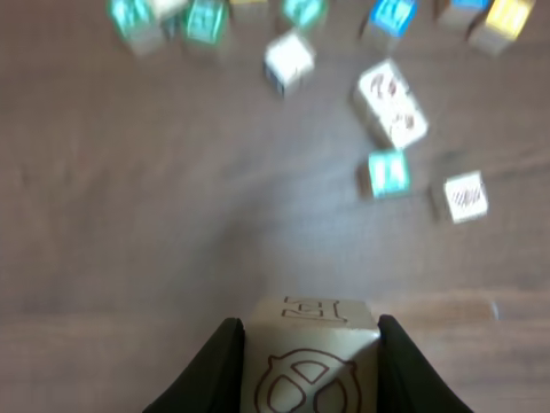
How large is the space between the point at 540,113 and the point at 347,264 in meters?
0.219

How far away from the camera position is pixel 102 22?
0.323 m

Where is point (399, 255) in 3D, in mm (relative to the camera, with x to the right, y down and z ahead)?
(106, 41, 310)

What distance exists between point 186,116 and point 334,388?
0.279 m

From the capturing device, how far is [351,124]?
12.43 inches

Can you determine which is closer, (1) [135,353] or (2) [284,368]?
(2) [284,368]

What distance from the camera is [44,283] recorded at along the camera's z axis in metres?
0.313

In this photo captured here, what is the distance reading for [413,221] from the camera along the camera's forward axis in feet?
1.020

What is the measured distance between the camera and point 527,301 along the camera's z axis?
0.306 meters

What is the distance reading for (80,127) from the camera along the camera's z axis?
31.9 centimetres

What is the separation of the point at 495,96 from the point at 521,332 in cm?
20.6

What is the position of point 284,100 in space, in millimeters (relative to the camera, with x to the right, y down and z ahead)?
(9, -90, 318)

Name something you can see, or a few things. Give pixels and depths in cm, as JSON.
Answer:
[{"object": "cube", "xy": [307, 373], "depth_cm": 7.9}]

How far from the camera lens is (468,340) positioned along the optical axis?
1.003ft

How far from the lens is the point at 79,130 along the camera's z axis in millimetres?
318

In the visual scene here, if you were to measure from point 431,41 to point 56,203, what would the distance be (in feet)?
1.139

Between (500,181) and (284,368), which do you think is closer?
(284,368)
